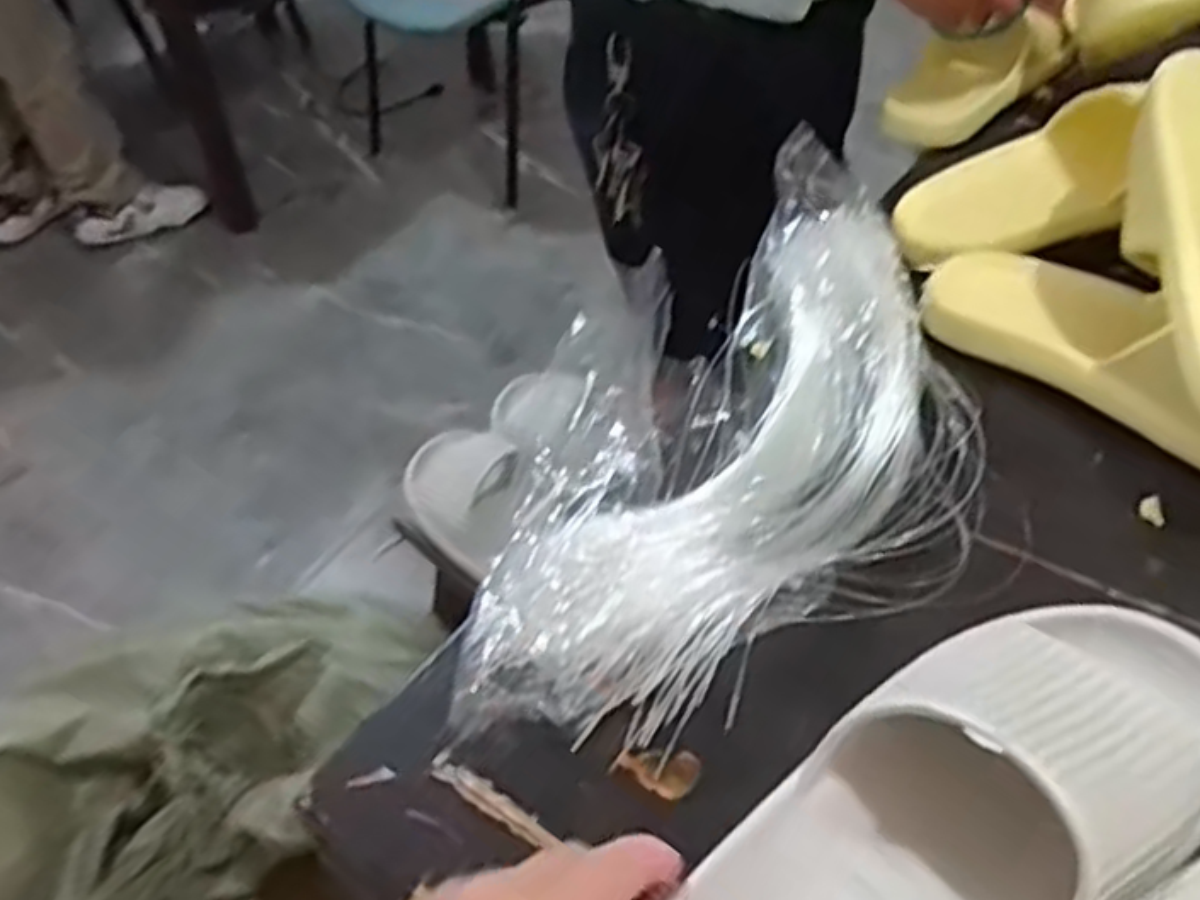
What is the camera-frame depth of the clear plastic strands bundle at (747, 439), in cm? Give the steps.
Opposite edges: (448, 731), (919, 322)
True span parallel to the image plane ≈ 32.5 cm
Span in pixels = √((919 − 448)² + (731 − 322)²) = 624 px
Focal length ≈ 1030 px
Distance = focal length × true span / span in pixels = 1030 × 32.5 / 624 = 53.6 cm
